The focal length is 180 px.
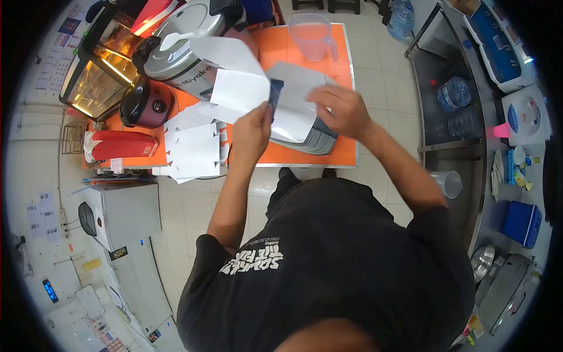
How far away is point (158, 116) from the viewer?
71.4cm

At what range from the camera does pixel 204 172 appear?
2.408 ft

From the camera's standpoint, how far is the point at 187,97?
118.6cm

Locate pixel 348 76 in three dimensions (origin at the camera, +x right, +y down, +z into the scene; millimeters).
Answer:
(260, -408, 587)

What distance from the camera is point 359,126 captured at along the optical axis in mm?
271

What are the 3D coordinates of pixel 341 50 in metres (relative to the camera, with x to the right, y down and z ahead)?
(0.251, -0.548, 0.583)

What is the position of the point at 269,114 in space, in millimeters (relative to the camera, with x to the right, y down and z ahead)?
(-25, -138, 358)

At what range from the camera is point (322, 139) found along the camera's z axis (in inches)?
21.92

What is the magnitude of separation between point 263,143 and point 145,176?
7.074 ft

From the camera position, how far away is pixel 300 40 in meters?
0.585

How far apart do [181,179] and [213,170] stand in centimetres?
20.3

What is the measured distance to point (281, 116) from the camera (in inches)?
28.50

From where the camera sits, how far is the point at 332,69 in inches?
23.57

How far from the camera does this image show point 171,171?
786 millimetres
